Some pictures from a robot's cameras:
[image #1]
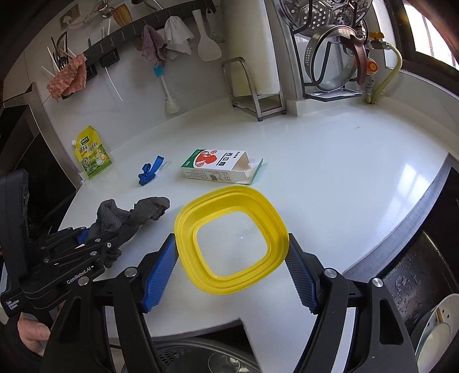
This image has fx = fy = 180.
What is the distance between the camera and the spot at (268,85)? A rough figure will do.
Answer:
approx. 299 mm
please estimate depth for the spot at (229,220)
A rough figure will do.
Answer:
approx. 207 mm
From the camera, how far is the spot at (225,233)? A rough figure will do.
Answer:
approx. 195 mm
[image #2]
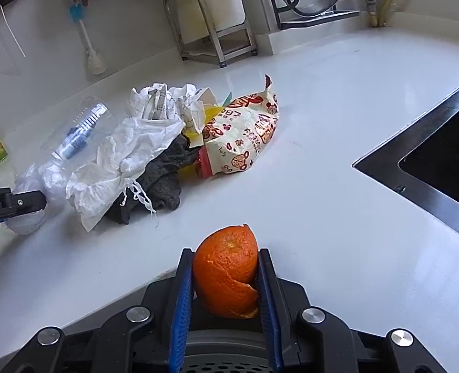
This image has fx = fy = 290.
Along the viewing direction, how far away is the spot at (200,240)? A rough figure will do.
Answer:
approx. 182 mm
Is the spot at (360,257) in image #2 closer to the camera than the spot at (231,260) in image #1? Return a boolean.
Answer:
true
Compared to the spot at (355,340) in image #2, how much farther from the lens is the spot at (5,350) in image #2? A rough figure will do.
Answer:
approx. 70 mm
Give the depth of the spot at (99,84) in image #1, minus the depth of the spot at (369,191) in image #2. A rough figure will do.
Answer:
202 mm
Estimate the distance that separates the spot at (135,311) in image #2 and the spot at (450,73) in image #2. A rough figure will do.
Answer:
approx. 425 mm
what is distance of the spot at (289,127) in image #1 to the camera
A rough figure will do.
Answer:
approx. 341 mm
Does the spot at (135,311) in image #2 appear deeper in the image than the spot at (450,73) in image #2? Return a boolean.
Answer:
false
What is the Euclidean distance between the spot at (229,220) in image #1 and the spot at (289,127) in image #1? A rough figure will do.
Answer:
approx. 253 mm
